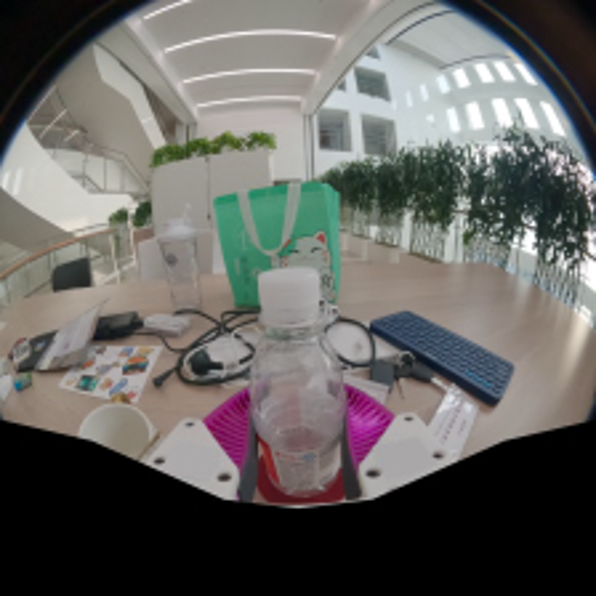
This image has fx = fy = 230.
### i need the depth for pixel (198,195)
(Unit: m) Digits only.
2.369

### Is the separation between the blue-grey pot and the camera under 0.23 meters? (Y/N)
not visible

### Give a pixel on the flat dark keyboard, and its distance along the optical axis in m.
(440,352), 0.282 meters

### From where this photo was taken, how far away is the green bag? (Unit: m) Digits only.
0.438

